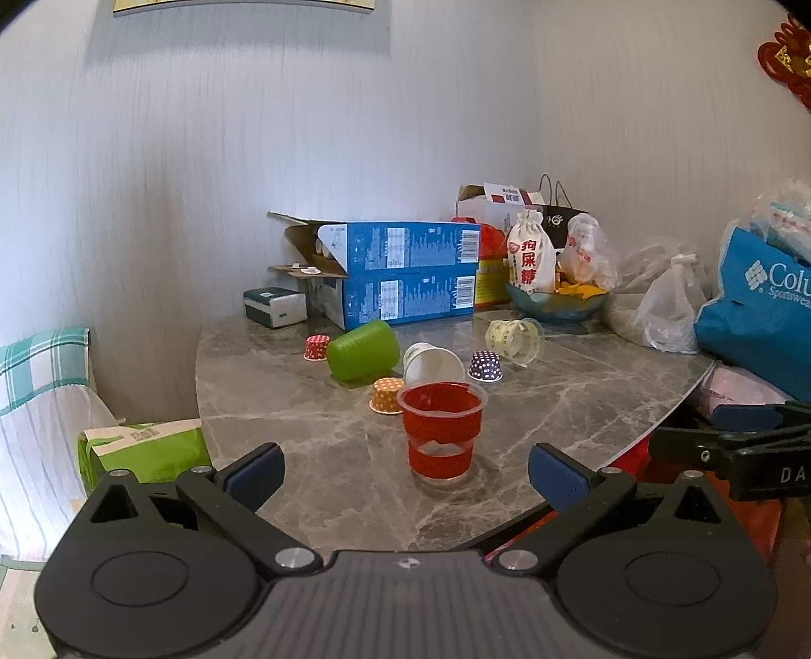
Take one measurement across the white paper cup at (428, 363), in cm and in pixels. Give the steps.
Actual size ~ 6.5 cm
Edge pixels: (403, 366), (460, 360)
Size in the image = sqrt((460 - 403)**2 + (366 - 360)**2) = 57 px
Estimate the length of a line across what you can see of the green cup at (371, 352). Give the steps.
Actual size ~ 9.6 cm
Edge pixels: (329, 367), (398, 343)
Size in the image = sqrt((398 - 329)**2 + (367 - 343)**2) = 73 px
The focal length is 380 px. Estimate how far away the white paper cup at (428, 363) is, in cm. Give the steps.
Distance from the camera = focal length * actual size / size in the image = 380 * 6.5 / 57 = 43.3 cm
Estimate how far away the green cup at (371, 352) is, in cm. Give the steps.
Distance from the camera = focal length * actual size / size in the image = 380 * 9.6 / 73 = 50.0 cm
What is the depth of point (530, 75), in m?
1.004
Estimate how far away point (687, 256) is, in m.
0.656
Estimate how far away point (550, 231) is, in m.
1.036
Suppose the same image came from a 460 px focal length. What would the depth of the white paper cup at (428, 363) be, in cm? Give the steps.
Distance from the camera = focal length * actual size / size in the image = 460 * 6.5 / 57 = 52.5 cm
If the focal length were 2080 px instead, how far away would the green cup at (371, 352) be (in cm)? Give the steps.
Distance from the camera = focal length * actual size / size in the image = 2080 * 9.6 / 73 = 273.5 cm
